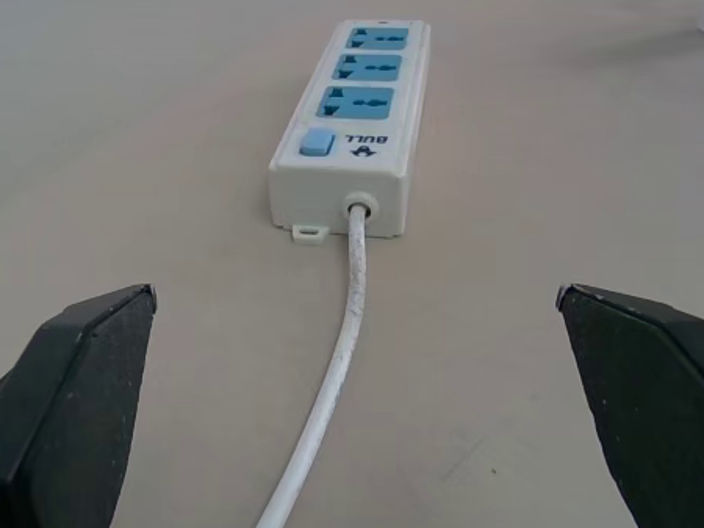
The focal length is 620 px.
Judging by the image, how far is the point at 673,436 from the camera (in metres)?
0.076

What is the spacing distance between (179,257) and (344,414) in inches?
4.20

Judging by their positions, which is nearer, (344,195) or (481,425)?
(481,425)

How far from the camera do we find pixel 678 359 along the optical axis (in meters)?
0.075

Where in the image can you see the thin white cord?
[319, 417]

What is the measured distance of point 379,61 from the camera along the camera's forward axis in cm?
31.1

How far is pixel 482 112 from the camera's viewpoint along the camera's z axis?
0.339 metres

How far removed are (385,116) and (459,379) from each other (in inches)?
4.80

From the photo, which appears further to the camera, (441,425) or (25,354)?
(441,425)

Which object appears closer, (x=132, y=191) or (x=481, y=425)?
(x=481, y=425)

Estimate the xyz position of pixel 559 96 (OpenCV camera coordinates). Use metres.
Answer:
(0.114, -0.093, 0.350)

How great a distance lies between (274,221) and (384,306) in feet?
0.217

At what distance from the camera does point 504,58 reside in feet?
1.282

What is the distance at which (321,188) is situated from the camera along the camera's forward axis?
245 mm

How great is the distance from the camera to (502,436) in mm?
186

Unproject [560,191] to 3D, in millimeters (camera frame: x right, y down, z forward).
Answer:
(92, -32, 281)

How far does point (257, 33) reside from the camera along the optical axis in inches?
17.44
